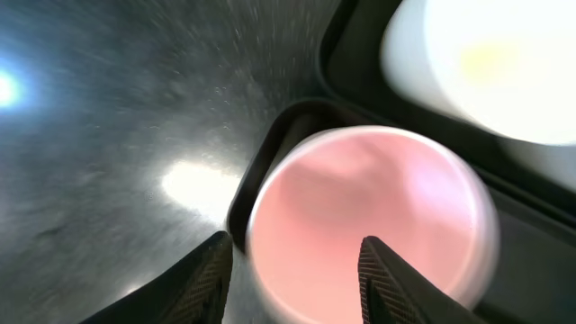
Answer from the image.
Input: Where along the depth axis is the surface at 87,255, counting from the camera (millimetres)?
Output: That's 185 mm.
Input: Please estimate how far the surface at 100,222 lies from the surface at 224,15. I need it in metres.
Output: ~0.145 m
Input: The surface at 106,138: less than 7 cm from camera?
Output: No.
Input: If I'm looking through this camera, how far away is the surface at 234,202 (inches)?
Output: It's 6.9 in away.
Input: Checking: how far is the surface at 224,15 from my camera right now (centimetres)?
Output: Approximately 15.5 cm.
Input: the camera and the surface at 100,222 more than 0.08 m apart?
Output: Yes.
